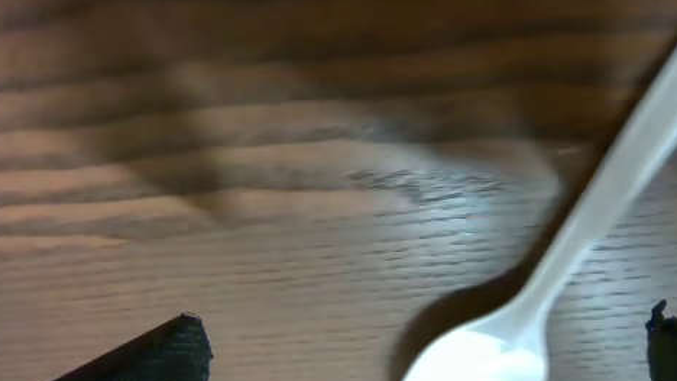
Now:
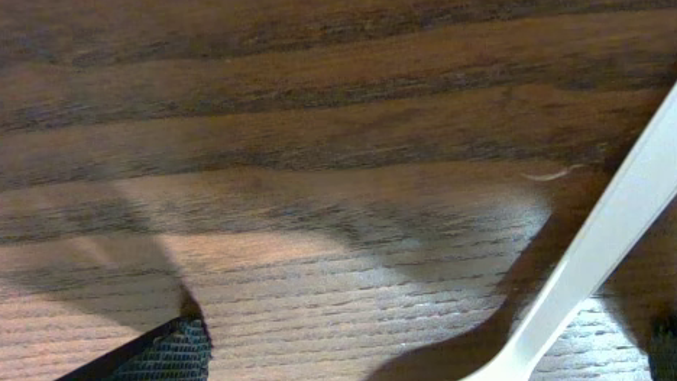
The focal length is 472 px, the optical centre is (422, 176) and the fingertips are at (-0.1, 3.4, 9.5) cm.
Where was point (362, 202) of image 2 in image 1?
[422, 167]
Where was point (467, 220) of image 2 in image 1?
[501, 183]
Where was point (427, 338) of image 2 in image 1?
[467, 281]
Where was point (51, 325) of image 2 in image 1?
[155, 266]
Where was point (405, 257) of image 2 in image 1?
[454, 212]
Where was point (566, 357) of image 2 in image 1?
[575, 301]
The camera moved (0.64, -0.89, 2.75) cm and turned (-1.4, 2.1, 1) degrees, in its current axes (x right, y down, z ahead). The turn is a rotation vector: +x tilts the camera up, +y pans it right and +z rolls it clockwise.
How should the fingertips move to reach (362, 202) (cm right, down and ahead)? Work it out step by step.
Same point in image 1: (422, 167)
Lens distortion: small
Corrected for the turn = (422, 167) rotated by (1.4, -2.1, -1) degrees = (404, 156)
Shift in y = 156 − 202 = -46 px
Pixels from centre = 156 − 176 = -20 px
Depth = (focal length × move down − pixels from centre × move ahead) / shift = (472 × (-0.89) − (-20) × 2.75) / (-46) = (-420.08 − (-55)) / (-46) = -365.08 / (-46) = 7.9 cm
Right of the camera = (x − centre x) × depth / focal length = (362 − 422) × 7.9 / 472 = -1.0 cm
Down from the camera = (y − centre y) × depth / focal length = (202 − 176) × 7.9 / 472 = 0.4 cm
From the fingertips = (right, down, depth) − fingertips = (-1.0, 0.4, 7.9) − (-0.1, 3.4, 9.5) = (-0.9, -3.0, -1.6) cm
Between the fingers? no
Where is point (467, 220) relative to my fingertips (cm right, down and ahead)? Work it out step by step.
Same point in image 1: (501, 183)
Lens distortion: small
Corrected for the turn = (501, 183) rotated by (1.4, -2.1, -1) degrees = (483, 170)
Shift in y = 170 − 220 = -50 px
Pixels from centre = 170 − 176 = -6 px
Depth = (focal length × move down − pixels from centre × move ahead) / shift = (472 × (-0.89) − (-6) × 2.75) / (-50) = (-420.08 − (-16.5)) / (-50) = -403.58 / (-50) = 8.1 cm
Right of the camera = (x − centre x) × depth / focal length = (467 − 422) × 8.1 / 472 = 0.8 cm
Down from the camera = (y − centre y) × depth / focal length = (220 − 176) × 8.1 / 472 = 0.8 cm
From the fingertips = (right, down, depth) − fingertips = (0.8, 0.8, 8.1) − (-0.1, 3.4, 9.5) = (0.9, -2.6, -1.4) cm
Between the fingers? no
